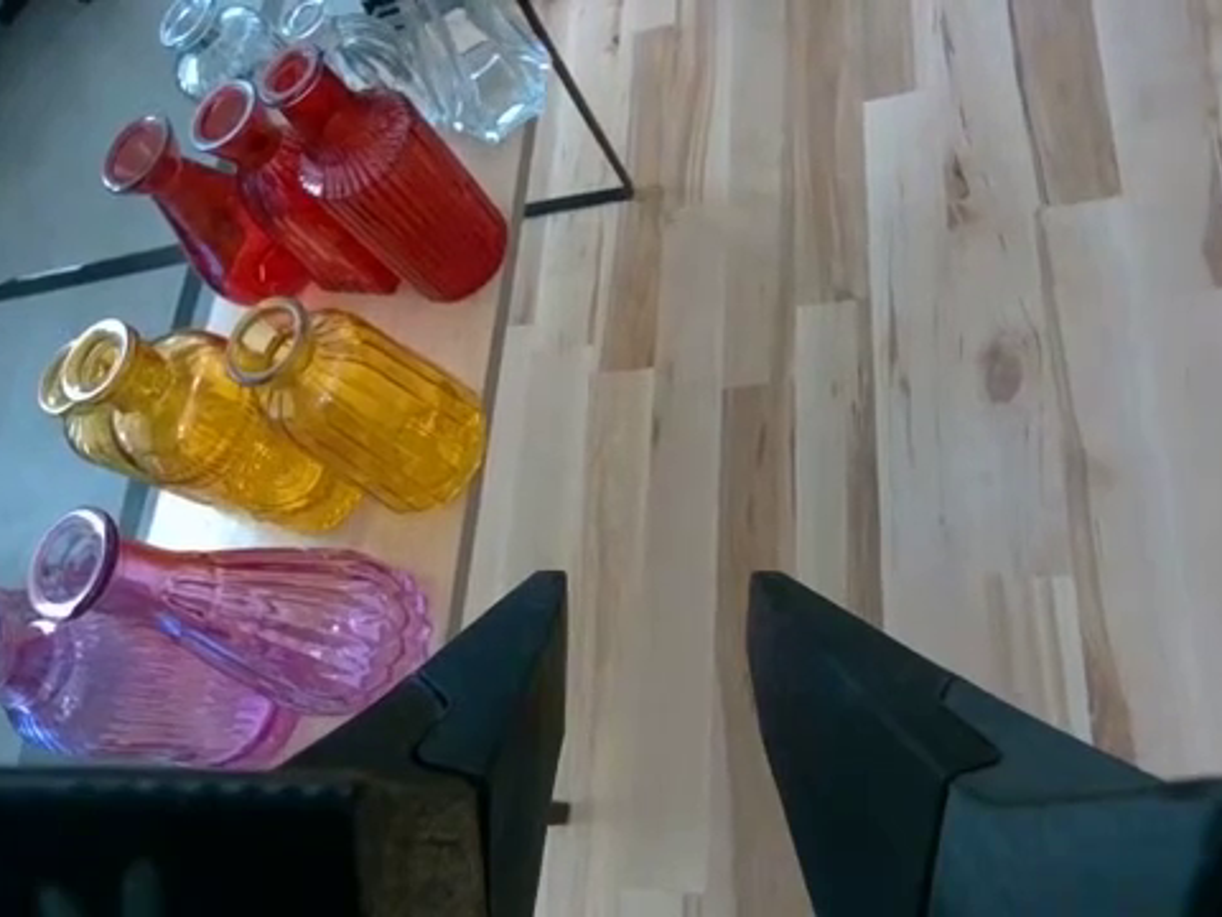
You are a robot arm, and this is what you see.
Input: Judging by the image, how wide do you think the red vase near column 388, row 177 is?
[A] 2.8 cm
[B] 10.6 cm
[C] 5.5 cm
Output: [C] 5.5 cm
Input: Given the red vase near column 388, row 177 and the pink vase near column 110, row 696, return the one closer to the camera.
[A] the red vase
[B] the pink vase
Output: [B] the pink vase
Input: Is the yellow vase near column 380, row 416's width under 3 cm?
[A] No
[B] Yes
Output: [A] No
